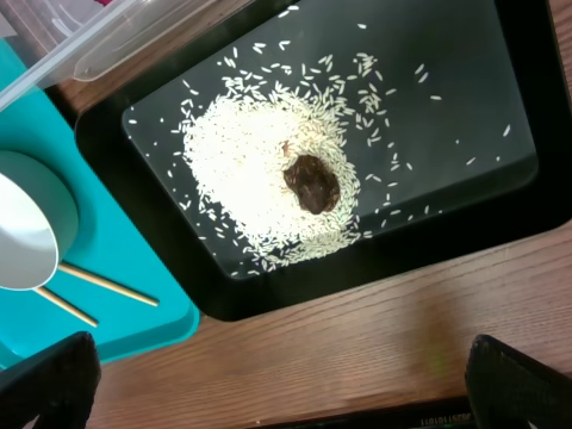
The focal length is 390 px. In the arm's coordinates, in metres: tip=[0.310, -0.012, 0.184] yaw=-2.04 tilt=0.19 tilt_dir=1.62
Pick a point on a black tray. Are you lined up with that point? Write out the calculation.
Black tray: at (504, 203)
Going straight down, the gripper lands at: (328, 127)
Error right in the image ≈ 0.119 m
Error up in the image ≈ -0.042 m
Image right, in the arm's axes = (cos(yaw), sin(yaw)) = (cos(-2.04), sin(-2.04)) = (-0.452, -0.892)
Image up, in the arm's axes = (-sin(yaw), cos(yaw)) = (0.892, -0.452)
Move = error right · image right + error up · image up = 0.119 · (-0.452, -0.892) + (-0.042) · (0.892, -0.452) = (-0.091, -0.087) m
Goal = tip + move = (0.310, -0.012) + (-0.091, -0.087) = (0.219, -0.099) m
Distance to move = √((-0.091)² + (-0.087)²) = 0.126 m
Lined up (within 0.02 m)? 0.126 ≥ 0.02, so no
